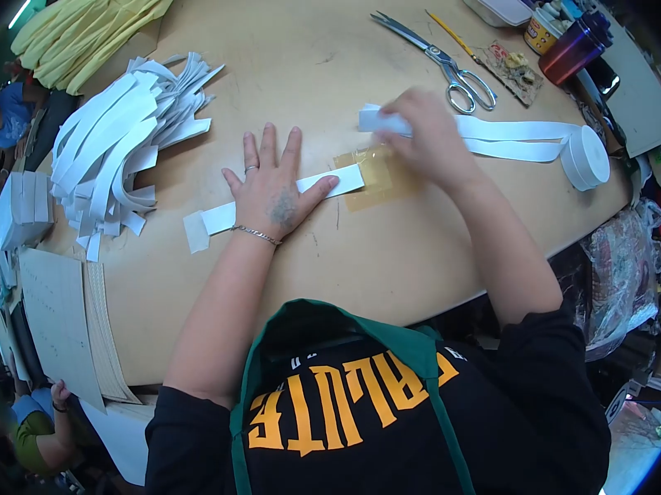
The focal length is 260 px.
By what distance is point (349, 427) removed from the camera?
0.172 m

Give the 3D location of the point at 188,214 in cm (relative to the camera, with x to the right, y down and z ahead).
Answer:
(-19.4, -4.7, 30.7)

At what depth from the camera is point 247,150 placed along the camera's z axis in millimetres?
292

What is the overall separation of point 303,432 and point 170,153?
0.385m

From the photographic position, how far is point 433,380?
0.163m

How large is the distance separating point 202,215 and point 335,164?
0.181 meters

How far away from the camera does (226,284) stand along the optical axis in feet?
0.761

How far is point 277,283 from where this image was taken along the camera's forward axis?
11.89 inches

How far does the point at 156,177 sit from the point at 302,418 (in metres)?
0.370

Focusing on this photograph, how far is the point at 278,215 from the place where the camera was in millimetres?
265

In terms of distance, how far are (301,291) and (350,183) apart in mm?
142

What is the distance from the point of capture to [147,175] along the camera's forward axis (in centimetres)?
30.6

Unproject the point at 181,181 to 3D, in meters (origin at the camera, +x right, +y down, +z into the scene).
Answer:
(-0.210, -0.095, 0.305)

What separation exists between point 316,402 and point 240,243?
0.169m

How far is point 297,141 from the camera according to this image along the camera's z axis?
0.294 m

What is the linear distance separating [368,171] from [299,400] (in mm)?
258

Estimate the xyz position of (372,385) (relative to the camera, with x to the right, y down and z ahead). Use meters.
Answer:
(0.039, 0.126, 0.207)

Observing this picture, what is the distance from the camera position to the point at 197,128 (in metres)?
0.291
